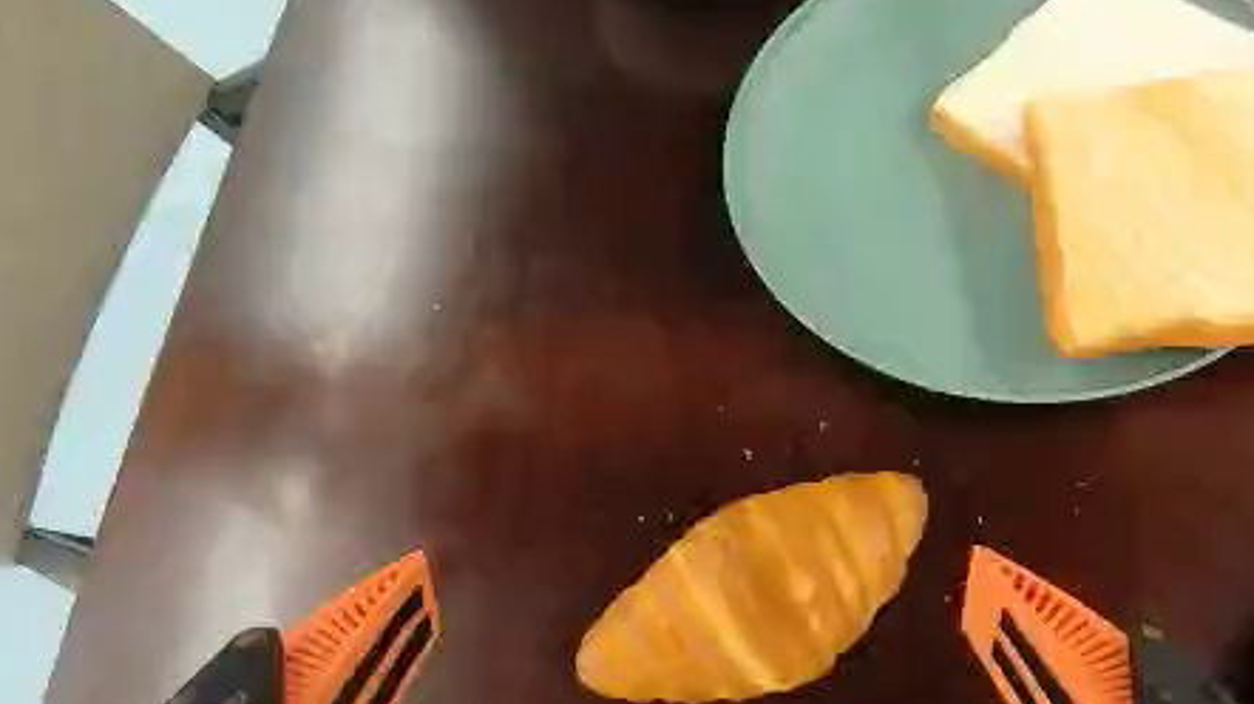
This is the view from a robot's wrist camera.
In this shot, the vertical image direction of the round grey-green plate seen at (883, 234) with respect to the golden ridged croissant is up.
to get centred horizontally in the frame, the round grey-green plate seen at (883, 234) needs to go left.
